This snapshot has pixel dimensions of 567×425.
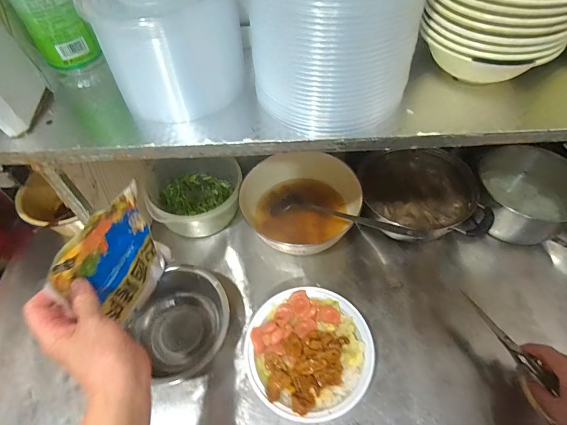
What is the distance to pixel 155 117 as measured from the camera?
0.429 meters

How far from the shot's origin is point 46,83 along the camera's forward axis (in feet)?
1.411

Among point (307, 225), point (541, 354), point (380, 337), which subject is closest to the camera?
point (541, 354)

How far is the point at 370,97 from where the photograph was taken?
394mm

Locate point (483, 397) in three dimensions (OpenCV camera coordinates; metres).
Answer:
(0.268, 0.249, 0.480)

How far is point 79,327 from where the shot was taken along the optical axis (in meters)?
0.310

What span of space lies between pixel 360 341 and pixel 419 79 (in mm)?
348

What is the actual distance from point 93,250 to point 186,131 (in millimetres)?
186

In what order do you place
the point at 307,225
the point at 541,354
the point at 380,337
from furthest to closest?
the point at 307,225 → the point at 380,337 → the point at 541,354

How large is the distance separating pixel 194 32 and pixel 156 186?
358 mm

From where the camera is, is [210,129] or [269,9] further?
[210,129]

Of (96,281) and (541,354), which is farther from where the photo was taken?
(541,354)

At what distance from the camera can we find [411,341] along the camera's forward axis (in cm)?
52.5

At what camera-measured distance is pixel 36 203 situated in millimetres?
616

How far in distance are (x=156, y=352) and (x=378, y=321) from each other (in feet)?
1.079

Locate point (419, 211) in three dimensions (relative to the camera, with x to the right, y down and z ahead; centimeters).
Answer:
(22.2, -0.1, 58.6)

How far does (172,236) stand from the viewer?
2.110 feet

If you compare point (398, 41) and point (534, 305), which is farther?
point (534, 305)

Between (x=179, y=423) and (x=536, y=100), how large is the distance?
2.051 feet

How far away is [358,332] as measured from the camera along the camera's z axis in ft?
1.612

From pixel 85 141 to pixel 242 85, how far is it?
0.243m

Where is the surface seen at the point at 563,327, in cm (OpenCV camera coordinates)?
(41.3, 17.0, 52.7)

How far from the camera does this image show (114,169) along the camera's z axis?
525 millimetres
